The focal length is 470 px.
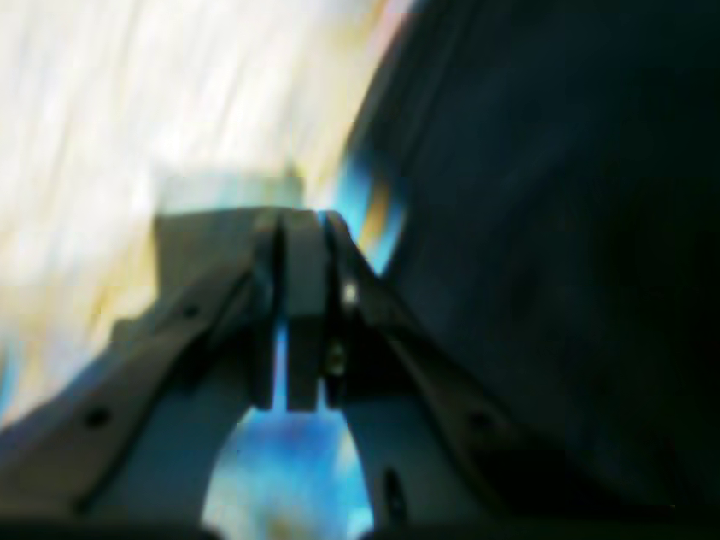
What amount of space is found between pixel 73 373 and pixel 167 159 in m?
0.055

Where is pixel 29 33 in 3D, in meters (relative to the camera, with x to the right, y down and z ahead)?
(-0.065, -0.047, 0.083)

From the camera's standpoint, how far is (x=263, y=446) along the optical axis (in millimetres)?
114

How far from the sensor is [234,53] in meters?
0.092

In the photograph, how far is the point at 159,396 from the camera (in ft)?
0.206

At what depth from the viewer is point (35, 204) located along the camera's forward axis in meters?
0.091

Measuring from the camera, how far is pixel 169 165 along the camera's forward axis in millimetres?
94

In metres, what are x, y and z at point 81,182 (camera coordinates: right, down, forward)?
(-0.059, -0.019, 0.092)

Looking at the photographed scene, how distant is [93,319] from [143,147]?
0.133ft

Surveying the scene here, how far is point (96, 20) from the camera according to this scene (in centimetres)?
8.5

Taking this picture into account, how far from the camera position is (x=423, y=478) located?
0.223ft

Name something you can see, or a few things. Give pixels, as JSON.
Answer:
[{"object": "T-shirt", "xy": [600, 214]}]

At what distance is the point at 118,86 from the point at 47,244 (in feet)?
0.122

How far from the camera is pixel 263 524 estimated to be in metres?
0.119
